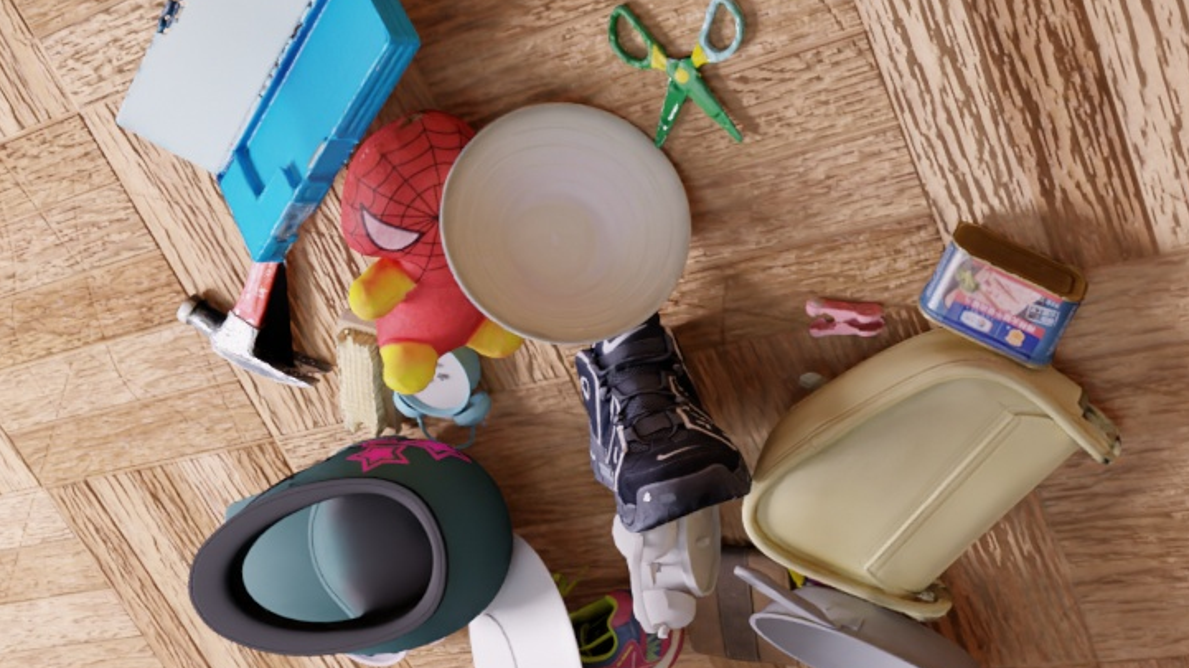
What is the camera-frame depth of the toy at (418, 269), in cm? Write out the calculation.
Edge pixels: (370, 135), (427, 386)
Real size parallel to the image plane ≈ 19.2 cm
Size in the image = sqrt((427 - 370)^2 + (386 - 135)^2) = 257 px
Focal length ≈ 1510 px
Distance = focal length * real size / size in the image = 1510 * 19.2 / 257 = 112.8 cm
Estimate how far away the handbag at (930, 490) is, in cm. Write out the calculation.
Edge pixels: (815, 581), (1049, 366)
Real size parallel to the image plane ≈ 22.6 cm
Size in the image = sqrt((1049 - 815)^2 + (581 - 366)^2) = 318 px
Distance = focal length * real size / size in the image = 1510 * 22.6 / 318 = 107.3 cm
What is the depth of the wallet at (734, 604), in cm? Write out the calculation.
Edge pixels: (740, 544), (740, 661)
Real size parallel to the image plane ≈ 9.8 cm
Size in the image = 661 - 544 = 117 px
Distance = focal length * real size / size in the image = 1510 * 9.8 / 117 = 126.5 cm
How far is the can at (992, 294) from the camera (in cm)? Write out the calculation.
Edge pixels: (936, 266), (1068, 324)
Real size parallel to the image plane ≈ 9.7 cm
Size in the image = sqrt((1068 - 936)^2 + (324 - 266)^2) = 144 px
Distance = focal length * real size / size in the image = 1510 * 9.7 / 144 = 101.7 cm
